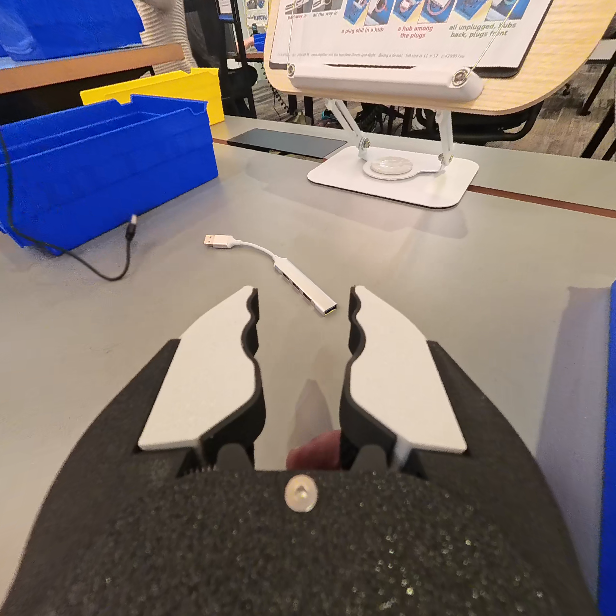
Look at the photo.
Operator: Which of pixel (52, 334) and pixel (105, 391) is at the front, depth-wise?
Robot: pixel (105, 391)
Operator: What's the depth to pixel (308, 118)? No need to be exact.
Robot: ~269 cm
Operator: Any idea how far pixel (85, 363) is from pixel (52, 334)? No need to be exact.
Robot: ~6 cm
